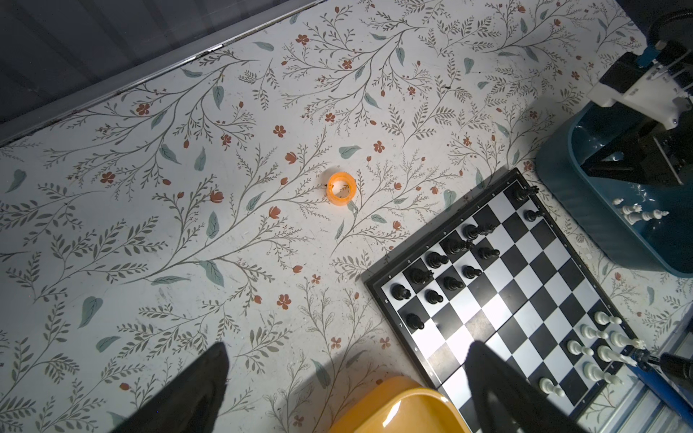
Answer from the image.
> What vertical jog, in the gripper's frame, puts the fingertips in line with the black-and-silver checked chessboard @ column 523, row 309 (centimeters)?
16.0 cm down.
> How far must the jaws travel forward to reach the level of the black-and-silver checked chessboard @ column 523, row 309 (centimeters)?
~17.3 cm.
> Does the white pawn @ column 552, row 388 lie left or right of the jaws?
Right.
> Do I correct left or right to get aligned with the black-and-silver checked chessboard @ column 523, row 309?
Right.
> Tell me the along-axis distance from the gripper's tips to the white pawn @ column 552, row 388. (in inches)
~4.5 in.
